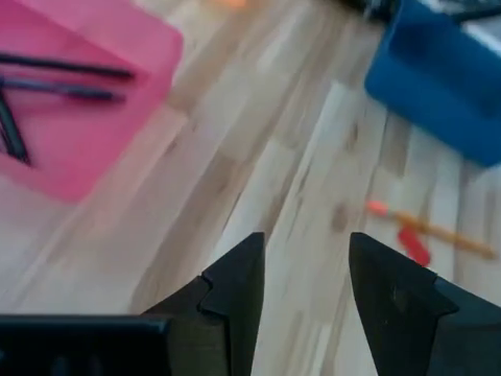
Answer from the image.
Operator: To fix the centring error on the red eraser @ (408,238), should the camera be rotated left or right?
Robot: Right
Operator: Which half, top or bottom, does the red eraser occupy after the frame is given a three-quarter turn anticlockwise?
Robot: Bottom
